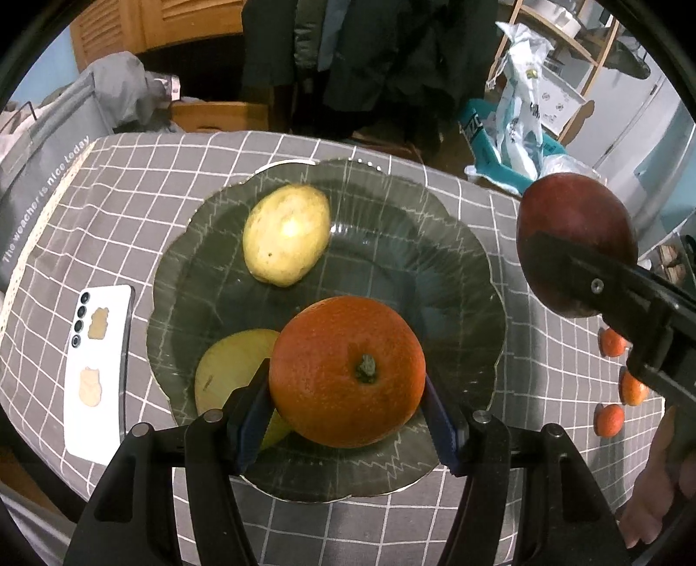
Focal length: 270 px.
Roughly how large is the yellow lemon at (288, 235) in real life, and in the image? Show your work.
Actual span: about 6.0 cm
Opposite edges: (242, 233), (329, 237)
Apparent span = sqrt((329 - 242)^2 + (237 - 233)^2) = 87 px
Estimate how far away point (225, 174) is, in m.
0.233
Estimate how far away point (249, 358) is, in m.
0.131
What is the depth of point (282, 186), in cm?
19.7
